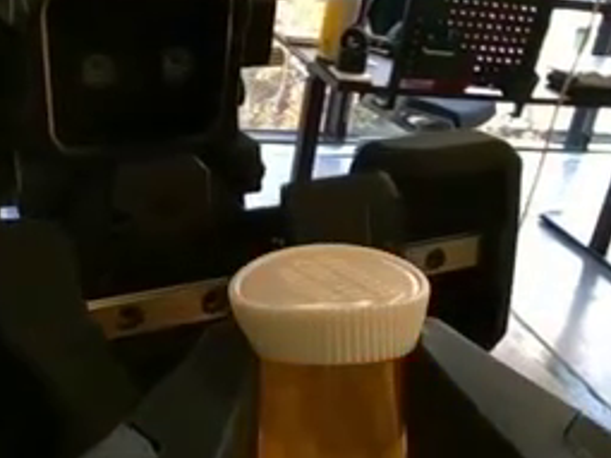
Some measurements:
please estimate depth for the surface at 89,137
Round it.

17cm

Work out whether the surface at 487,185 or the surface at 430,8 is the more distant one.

the surface at 430,8

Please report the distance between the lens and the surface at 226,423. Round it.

7cm

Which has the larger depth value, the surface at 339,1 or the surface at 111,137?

the surface at 339,1

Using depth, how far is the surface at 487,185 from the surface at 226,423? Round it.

14cm

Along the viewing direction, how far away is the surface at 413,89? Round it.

251cm

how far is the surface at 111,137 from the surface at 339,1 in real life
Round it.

268cm

